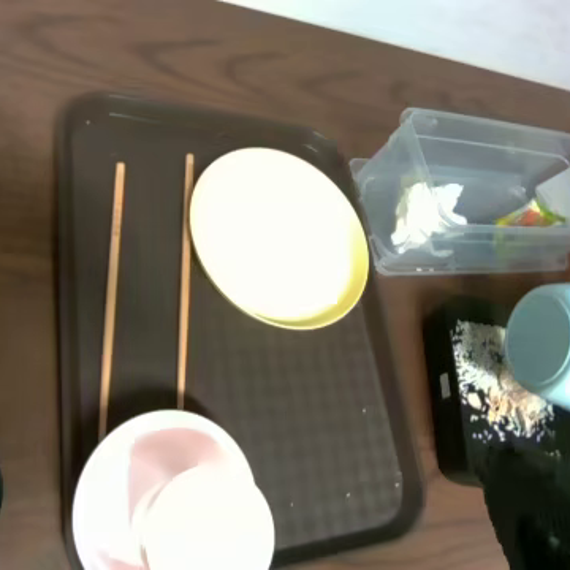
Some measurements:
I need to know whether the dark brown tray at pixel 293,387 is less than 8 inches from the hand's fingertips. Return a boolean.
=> False
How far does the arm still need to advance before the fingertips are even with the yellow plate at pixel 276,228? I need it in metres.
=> Approximately 0.397 metres
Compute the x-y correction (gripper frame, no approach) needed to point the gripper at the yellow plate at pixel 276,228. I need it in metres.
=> 0.035 metres to the right; 0.096 metres down
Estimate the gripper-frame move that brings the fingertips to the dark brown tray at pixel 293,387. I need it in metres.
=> 0.046 metres to the right; 0.201 metres down; 0.290 metres forward
